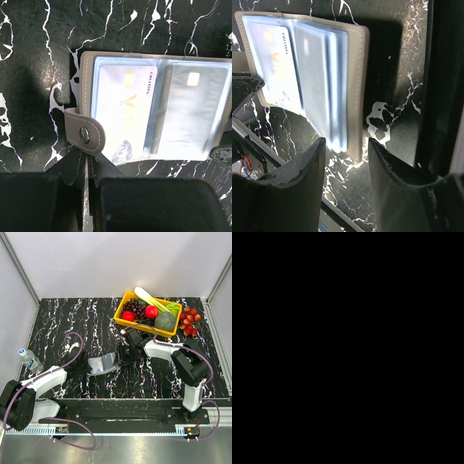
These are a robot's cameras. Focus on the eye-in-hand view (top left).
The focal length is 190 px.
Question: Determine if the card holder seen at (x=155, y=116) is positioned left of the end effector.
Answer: no

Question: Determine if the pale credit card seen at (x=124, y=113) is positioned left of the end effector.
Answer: no

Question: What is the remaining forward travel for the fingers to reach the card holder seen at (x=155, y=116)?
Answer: 30 mm

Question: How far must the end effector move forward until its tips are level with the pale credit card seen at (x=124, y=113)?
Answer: 22 mm

